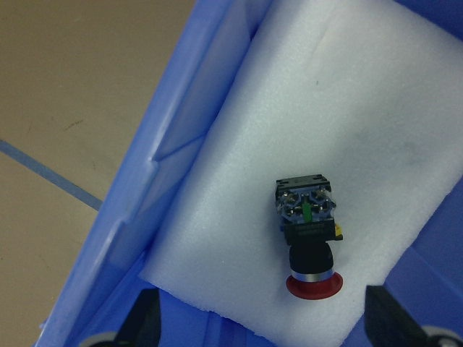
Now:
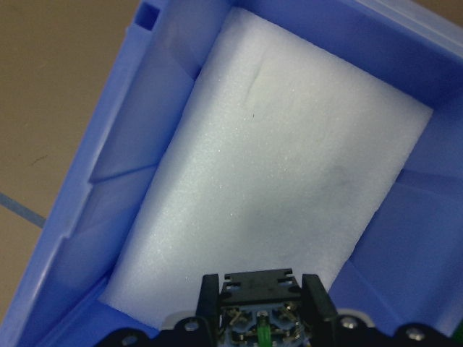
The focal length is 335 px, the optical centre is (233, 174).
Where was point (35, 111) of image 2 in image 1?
[68, 71]
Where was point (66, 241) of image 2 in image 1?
[125, 226]
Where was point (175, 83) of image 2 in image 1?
[237, 42]
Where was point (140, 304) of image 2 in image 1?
[183, 282]
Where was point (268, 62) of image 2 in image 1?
[338, 19]
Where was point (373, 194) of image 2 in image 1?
[446, 175]
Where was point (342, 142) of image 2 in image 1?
[416, 116]
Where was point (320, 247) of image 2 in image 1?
[381, 231]
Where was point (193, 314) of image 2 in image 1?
on the gripper
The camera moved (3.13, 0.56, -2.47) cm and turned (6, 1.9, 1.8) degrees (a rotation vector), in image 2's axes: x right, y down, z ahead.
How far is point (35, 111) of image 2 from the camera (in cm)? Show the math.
In image 1: (68, 71)
Lens distortion: small
Corrected for the turn = (68, 71) rotated by (-6, -1.9, -1.8) degrees = (56, 112)
Parallax in x = 56 - 35 = 21 px
Pixels from centre = 56 - 233 = -177 px
Depth = (focal length × move right - pixels from centre × move ahead) / parallax = (335 × 3.13 - (-177) × (-2.47)) / 21 = (1048.55 - 437.19) / 21 = 611.36 / 21 = 29.1 cm
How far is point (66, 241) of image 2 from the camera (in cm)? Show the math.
In image 1: (125, 226)
Lens distortion: small
Corrected for the turn = (125, 226) rotated by (-6, -1.9, -1.8) degrees = (112, 267)
Parallax in x = 112 - 66 = 46 px
Pixels from centre = 112 - 233 = -121 px
Depth = (focal length × move right - pixels from centre × move ahead) / parallax = (335 × 3.13 - (-121) × (-2.47)) / 46 = (1048.55 - 298.87) / 46 = 749.68 / 46 = 16.3 cm
